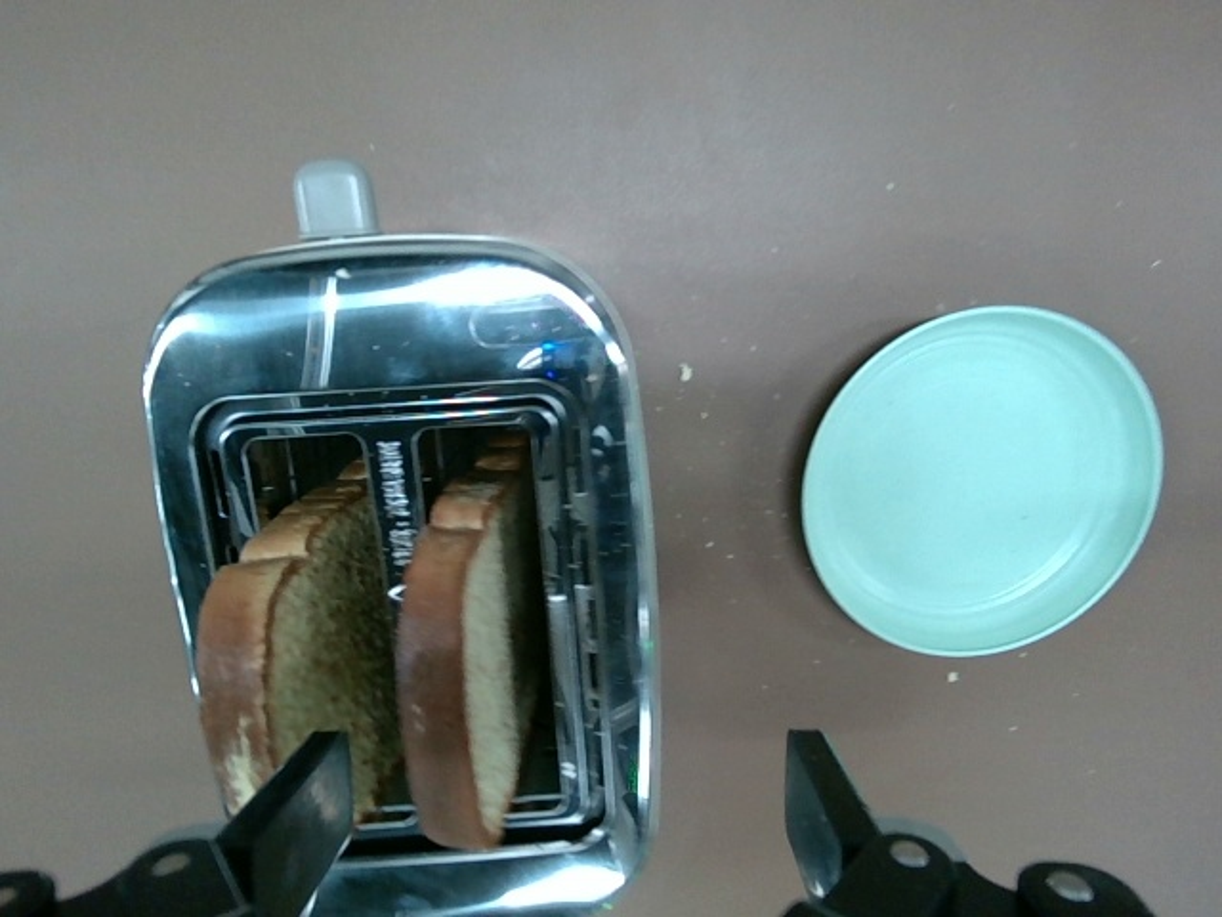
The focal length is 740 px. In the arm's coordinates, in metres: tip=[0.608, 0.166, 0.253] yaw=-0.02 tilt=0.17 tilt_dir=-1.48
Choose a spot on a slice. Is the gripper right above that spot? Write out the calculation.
Slice: at (472, 639)
Spot straight below the gripper: (579, 601)
Offset right in the picture ≈ -0.029 m
Offset up in the picture ≈ 0.003 m
Picture right, in the arm's axes = (cos(yaw), sin(yaw)) = (cos(-0.02), sin(-0.02)) = (1.000, -0.020)
Picture up, in the arm's axes = (-sin(yaw), cos(yaw)) = (0.020, 1.000)
Move = offset right · picture right + offset up · picture up = -0.029 · (1.000, -0.020) + 0.003 · (0.020, 1.000) = (-0.029, 0.004) m
New position = tip + move = (0.608, 0.166) + (-0.029, 0.004) = (0.579, 0.170) m
Distance to move = √((-0.029)² + 0.004²) = 0.029 m
Lined up (within 0.02 m)? 0.029 ≥ 0.02, so no
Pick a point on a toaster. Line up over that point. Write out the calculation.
Toaster: at (337, 348)
Spot straight below the gripper: (579, 601)
Offset right in the picture ≈ -0.068 m
Offset up in the picture ≈ 0.083 m
Picture right, in the arm's axes = (cos(yaw), sin(yaw)) = (cos(-0.02), sin(-0.02)) = (1.000, -0.020)
Picture up, in the arm's axes = (-sin(yaw), cos(yaw)) = (0.020, 1.000)
Move = offset right · picture right + offset up · picture up = -0.068 · (1.000, -0.020) + 0.083 · (0.020, 1.000) = (-0.066, 0.084) m
New position = tip + move = (0.608, 0.166) + (-0.066, 0.084) = (0.542, 0.250) m
Distance to move = √((-0.066)² + 0.084²) = 0.107 m
Lined up before the move (within 0.02 m)? 0.107 ≥ 0.02, so no
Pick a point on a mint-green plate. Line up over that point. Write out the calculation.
Mint-green plate: at (982, 482)
Spot straight below the gripper: (579, 601)
Offset right in the picture ≈ 0.223 m
Offset up in the picture ≈ -0.018 m (as if seen from straight overhead; perspective puts the point's pixel above the landing spot)
Picture right, in the arm's axes = (cos(yaw), sin(yaw)) = (cos(-0.02), sin(-0.02)) = (1.000, -0.020)
Picture up, in the arm's axes = (-sin(yaw), cos(yaw)) = (0.020, 1.000)
Move = offset right · picture right + offset up · picture up = 0.223 · (1.000, -0.020) + (-0.018) · (0.020, 1.000) = (0.223, -0.022) m
New position = tip + move = (0.608, 0.166) + (0.223, -0.022) = (0.831, 0.144) m
Distance to move = √(0.223² + (-0.022)²) = 0.224 m
Lined up before the move (within 0.02 m)? 0.224 ≥ 0.02, so no
